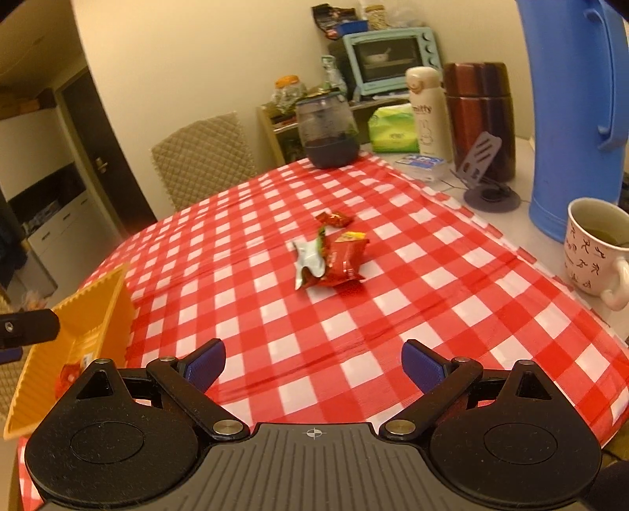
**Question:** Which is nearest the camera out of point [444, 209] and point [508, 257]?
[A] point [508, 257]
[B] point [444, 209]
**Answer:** A

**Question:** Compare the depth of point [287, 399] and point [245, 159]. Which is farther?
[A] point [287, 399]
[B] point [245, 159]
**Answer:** B

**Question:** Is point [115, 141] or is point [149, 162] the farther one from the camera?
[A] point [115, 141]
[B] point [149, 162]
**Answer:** A

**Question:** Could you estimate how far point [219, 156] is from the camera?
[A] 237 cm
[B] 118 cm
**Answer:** B

